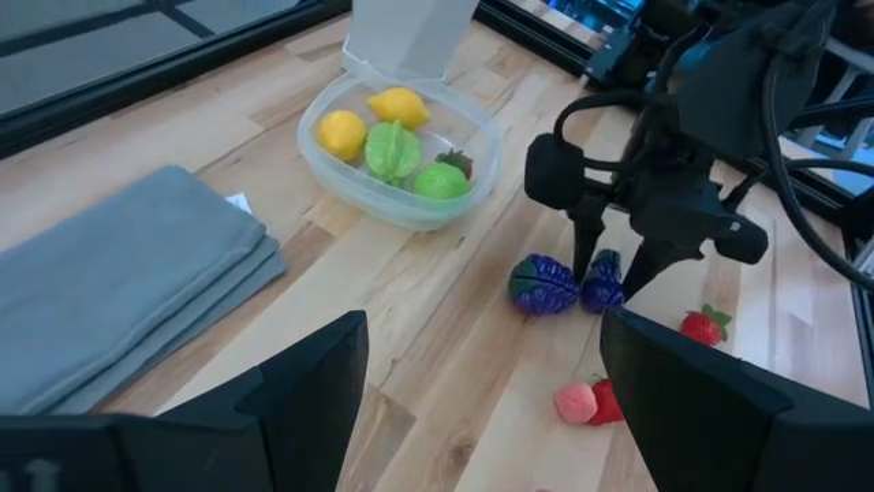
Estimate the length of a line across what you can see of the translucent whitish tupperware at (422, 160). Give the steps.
Actual size ≈ 17.7 cm
Endpoints: (321, 93), (482, 200)
Size in the image = √((482 − 321)² + (200 − 93)²) = 193 px
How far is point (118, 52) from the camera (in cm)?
159.8
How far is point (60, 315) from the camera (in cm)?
26.6
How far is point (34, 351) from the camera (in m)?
0.250
